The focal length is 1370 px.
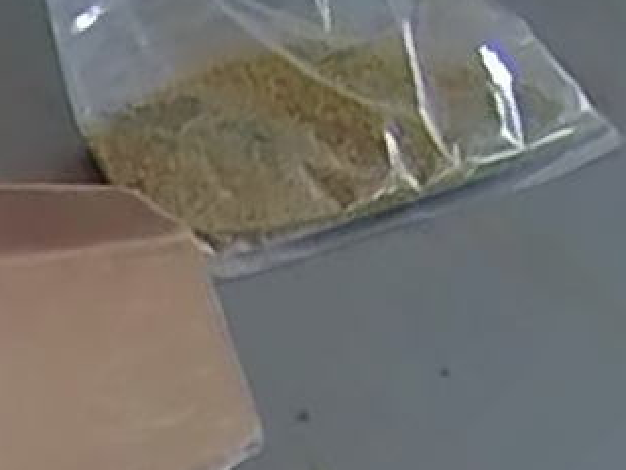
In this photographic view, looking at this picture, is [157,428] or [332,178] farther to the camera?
[332,178]

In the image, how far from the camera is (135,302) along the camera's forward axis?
1.492 feet

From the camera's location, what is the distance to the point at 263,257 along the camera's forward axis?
2.129 feet

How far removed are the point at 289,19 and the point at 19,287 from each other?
1.079 ft

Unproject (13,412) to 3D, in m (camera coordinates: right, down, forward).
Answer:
(-0.103, 0.061, 0.463)

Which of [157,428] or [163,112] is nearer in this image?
[157,428]

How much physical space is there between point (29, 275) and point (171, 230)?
5.6cm

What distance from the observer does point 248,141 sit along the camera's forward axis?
2.192ft

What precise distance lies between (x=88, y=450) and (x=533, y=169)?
0.364m

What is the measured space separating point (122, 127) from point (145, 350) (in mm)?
248

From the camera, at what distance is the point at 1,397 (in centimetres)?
46.5

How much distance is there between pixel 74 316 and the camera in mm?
462

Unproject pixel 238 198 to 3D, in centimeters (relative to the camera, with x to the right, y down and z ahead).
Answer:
(-3.5, -1.7, 63.5)

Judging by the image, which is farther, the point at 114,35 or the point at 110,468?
the point at 114,35

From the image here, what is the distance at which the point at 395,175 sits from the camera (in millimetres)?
661

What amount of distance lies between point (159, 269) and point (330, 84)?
10.81 inches

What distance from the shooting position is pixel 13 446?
461 millimetres

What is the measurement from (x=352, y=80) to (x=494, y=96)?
7.4cm

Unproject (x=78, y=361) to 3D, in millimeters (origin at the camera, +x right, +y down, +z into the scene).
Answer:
(-79, 43, 458)

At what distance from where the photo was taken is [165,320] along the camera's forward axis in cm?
44.8

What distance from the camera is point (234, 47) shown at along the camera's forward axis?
0.731 m

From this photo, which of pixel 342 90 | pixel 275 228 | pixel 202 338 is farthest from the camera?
pixel 342 90

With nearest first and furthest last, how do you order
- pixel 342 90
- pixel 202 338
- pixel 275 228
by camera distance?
1. pixel 202 338
2. pixel 275 228
3. pixel 342 90
